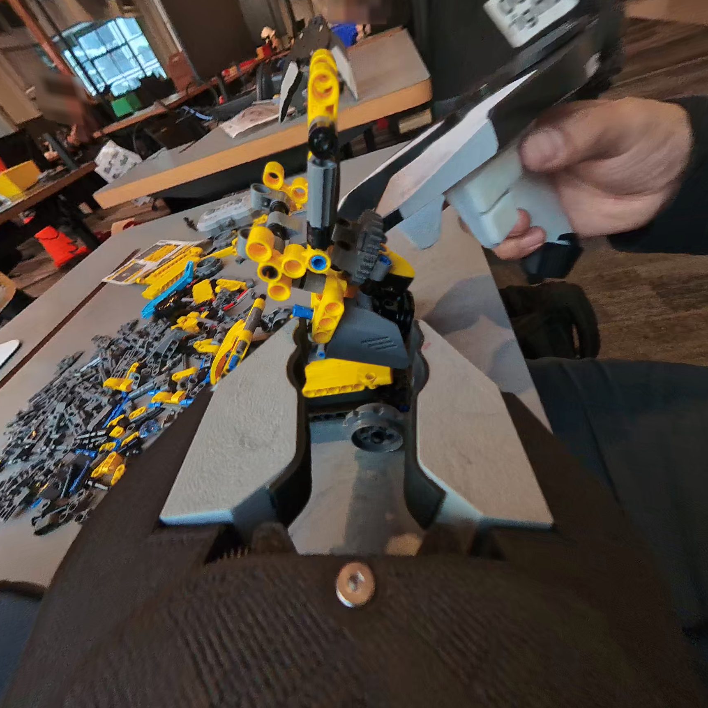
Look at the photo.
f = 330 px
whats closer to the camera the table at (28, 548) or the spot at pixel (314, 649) The nearer one is the spot at pixel (314, 649).
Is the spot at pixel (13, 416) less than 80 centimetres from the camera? Yes
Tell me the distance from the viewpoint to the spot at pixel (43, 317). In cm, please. 53.9 centimetres from the camera.
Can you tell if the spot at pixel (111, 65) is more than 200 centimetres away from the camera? Yes
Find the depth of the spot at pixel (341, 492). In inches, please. Roughly 7.6 inches.
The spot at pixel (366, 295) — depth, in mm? Estimated at 141 millimetres.
